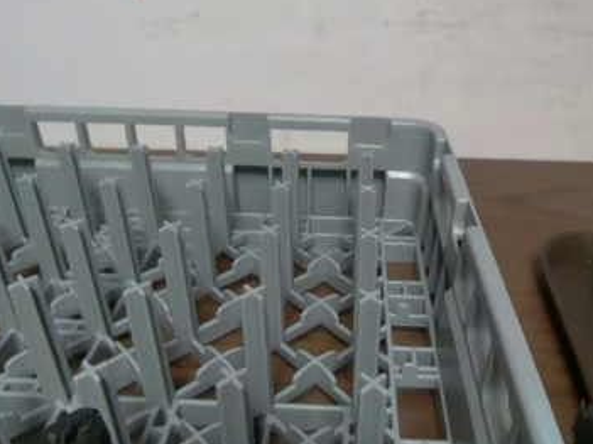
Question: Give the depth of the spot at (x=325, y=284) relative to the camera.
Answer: Roughly 15.7 inches.

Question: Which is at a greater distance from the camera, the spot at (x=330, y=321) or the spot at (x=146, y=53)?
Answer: the spot at (x=146, y=53)

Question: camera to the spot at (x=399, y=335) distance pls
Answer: The spot at (x=399, y=335) sits about 13.7 inches away.

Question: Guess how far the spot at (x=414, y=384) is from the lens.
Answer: Estimated at 12.0 inches.

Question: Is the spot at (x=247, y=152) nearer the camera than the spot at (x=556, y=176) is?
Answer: Yes.

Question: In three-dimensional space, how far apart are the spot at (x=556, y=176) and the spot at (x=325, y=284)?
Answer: Estimated: 12.5 inches.

